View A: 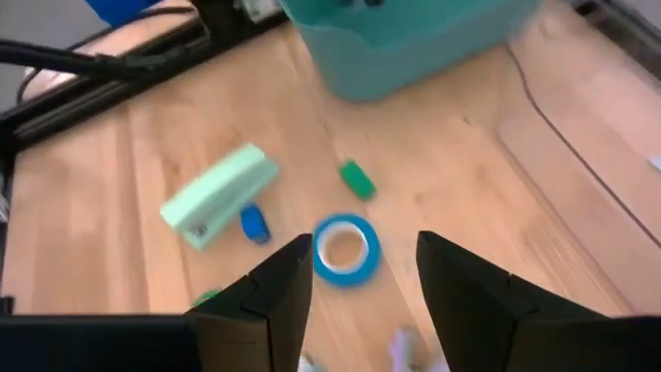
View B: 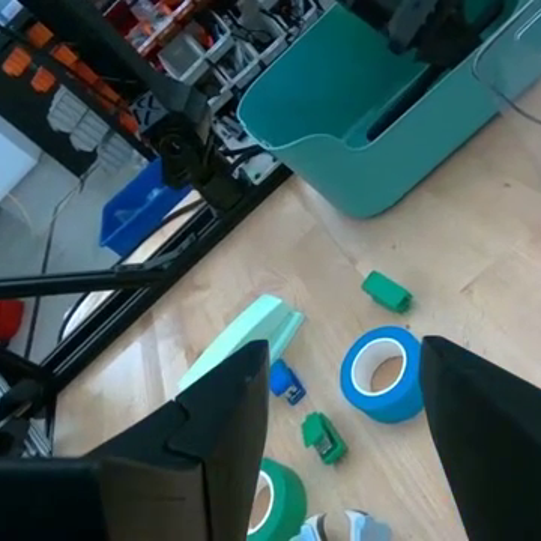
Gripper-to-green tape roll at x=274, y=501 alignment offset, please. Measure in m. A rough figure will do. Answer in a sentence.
Getting the TCP in line with the green tape roll at x=274, y=501 takes 0.03 metres to the left and 0.20 metres down.
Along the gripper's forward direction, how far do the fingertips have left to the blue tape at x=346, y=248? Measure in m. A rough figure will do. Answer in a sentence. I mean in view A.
The fingertips would draw level with the blue tape at x=346, y=248 after a forward move of 0.17 metres.
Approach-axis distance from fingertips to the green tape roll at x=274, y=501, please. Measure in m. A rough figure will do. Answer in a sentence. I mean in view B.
Along the gripper's pointing direction, the green tape roll at x=274, y=501 lies ahead of the fingertips by 0.15 metres.
